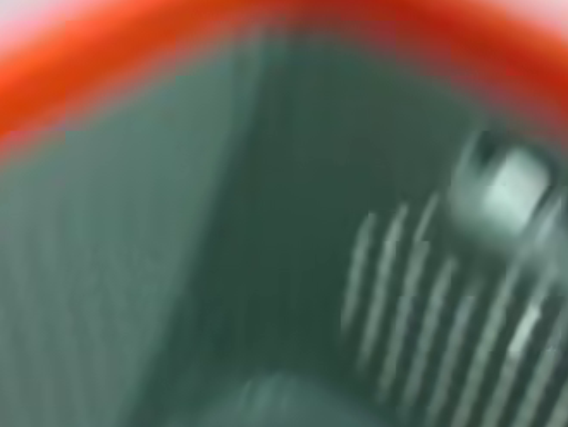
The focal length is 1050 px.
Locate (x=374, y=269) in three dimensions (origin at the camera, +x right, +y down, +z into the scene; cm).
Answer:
(3.0, 1.9, 34.8)

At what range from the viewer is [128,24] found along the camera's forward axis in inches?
10.50

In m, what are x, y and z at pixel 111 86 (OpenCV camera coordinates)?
(-0.045, -0.033, 0.273)

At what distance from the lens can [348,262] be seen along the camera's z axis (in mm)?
352

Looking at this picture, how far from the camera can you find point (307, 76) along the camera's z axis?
1.012 feet

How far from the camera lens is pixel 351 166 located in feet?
1.063

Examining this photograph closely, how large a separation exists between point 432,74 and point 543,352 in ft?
0.308

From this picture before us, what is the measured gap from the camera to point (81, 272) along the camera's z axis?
0.308 meters

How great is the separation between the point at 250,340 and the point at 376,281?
2.66 inches

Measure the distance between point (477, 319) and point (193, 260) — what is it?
0.310 feet

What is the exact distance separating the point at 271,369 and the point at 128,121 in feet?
0.519

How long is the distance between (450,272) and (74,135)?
0.126 metres

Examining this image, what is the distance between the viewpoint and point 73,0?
10.44 inches

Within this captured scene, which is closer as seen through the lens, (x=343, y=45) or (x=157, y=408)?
(x=343, y=45)

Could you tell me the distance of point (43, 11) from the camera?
0.855 feet

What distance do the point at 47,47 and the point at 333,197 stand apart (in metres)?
0.114

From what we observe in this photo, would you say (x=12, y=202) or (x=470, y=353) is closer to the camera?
(x=12, y=202)

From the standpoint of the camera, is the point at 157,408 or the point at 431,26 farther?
the point at 157,408

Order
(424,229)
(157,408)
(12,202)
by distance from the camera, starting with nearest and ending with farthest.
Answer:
(12,202)
(424,229)
(157,408)

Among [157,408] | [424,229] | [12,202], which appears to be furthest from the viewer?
[157,408]

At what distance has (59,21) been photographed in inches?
10.28

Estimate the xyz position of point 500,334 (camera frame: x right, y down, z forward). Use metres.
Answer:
(0.067, 0.038, 0.328)

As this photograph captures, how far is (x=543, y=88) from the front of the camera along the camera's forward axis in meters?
0.270
